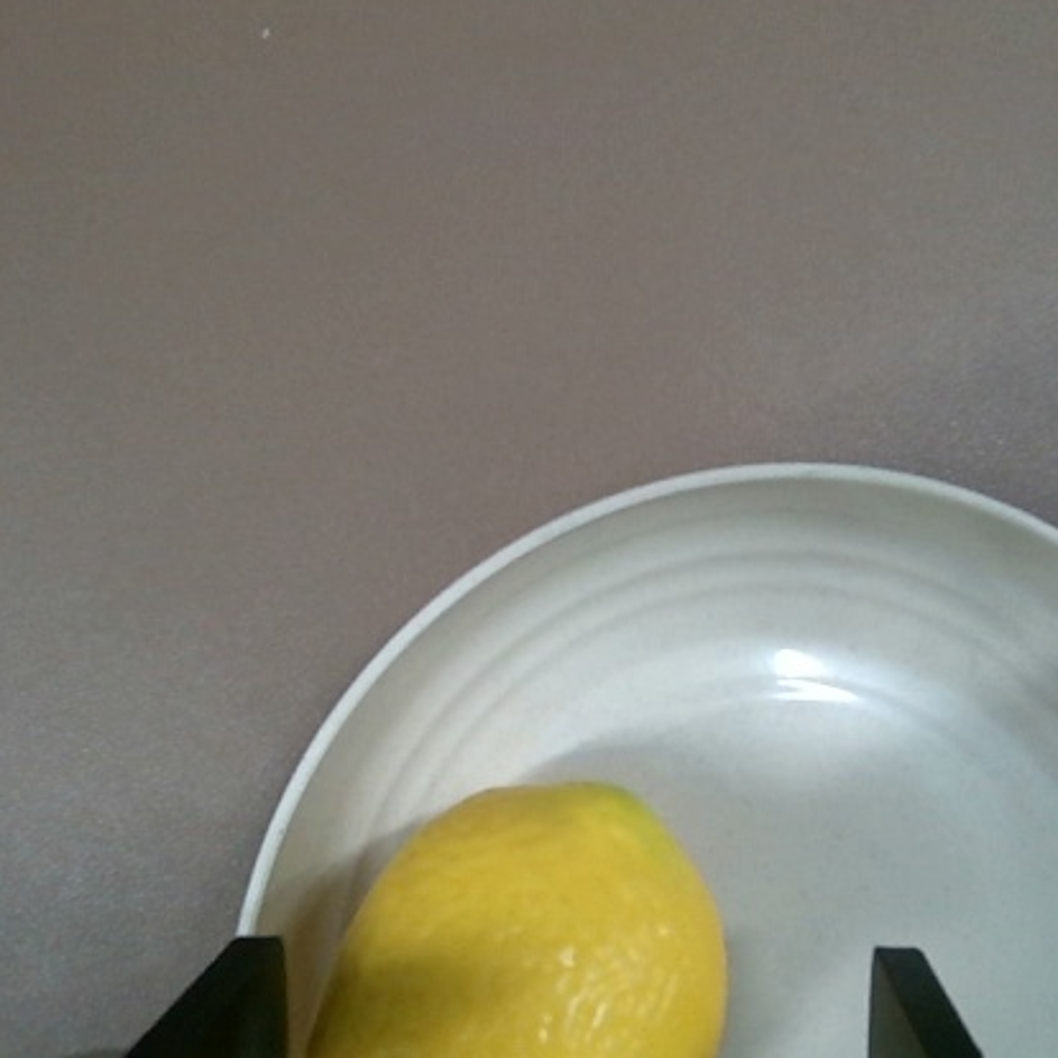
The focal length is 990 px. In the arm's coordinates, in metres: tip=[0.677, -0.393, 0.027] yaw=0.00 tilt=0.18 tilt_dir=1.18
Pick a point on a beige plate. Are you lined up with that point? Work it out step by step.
Beige plate: at (1043, 762)
Going straight down, the gripper lands at: (579, 993)
Offset right in the image: about 0.091 m
Offset up in the image: about 0.035 m
Image right, in the arm's axes = (cos(yaw), sin(yaw)) = (cos(0.00), sin(0.00)) = (1.000, 0.000)
Image up, in the arm's axes = (-sin(yaw), cos(yaw)) = (0.000, 1.000)
Move = offset right * image right + offset up * image up = 0.091 * (1.000, 0.000) + 0.035 * (0.000, 1.000) = (0.091, 0.035) m
New position = tip + move = (0.677, -0.393) + (0.091, 0.035) = (0.768, -0.358) m
Distance to move = sqrt(0.091^2 + 0.035^2) = 0.097 m
Lined up (within 0.02 m)? 0.097 >= 0.02, so no
